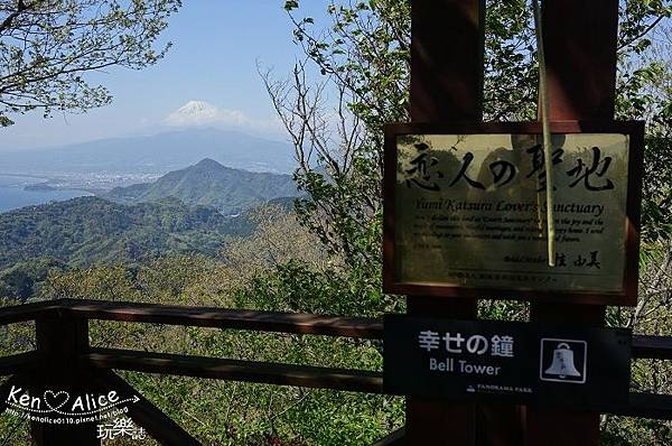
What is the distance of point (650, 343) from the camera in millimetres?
1374

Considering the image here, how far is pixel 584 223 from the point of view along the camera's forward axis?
132 cm

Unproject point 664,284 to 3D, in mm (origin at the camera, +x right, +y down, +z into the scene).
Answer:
(3371, 626, 6418)

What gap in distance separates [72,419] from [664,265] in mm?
5850

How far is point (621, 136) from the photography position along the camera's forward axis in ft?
4.22

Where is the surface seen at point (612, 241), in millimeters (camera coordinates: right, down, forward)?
(575, 39, 1304)

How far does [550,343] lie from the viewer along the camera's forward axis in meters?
1.34

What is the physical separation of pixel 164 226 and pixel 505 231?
60950mm

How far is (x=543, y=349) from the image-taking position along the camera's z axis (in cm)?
135

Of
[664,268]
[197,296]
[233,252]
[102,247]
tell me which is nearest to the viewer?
[664,268]

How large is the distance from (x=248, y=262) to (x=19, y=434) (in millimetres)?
10265

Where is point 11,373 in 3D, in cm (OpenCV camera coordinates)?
(-91, 42, 176)

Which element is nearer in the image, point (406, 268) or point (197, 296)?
point (406, 268)

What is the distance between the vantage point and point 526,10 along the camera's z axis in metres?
4.90

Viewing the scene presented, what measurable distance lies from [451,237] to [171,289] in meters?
21.3

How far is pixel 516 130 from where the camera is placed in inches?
52.9

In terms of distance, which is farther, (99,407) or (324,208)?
(324,208)

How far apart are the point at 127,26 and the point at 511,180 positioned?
612 cm

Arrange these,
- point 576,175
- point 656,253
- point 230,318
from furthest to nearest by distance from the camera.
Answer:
point 656,253, point 230,318, point 576,175

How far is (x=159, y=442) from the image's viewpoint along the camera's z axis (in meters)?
1.74

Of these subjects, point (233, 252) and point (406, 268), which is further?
point (233, 252)

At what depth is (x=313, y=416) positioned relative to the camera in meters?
4.62

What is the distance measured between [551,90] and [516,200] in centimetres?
25
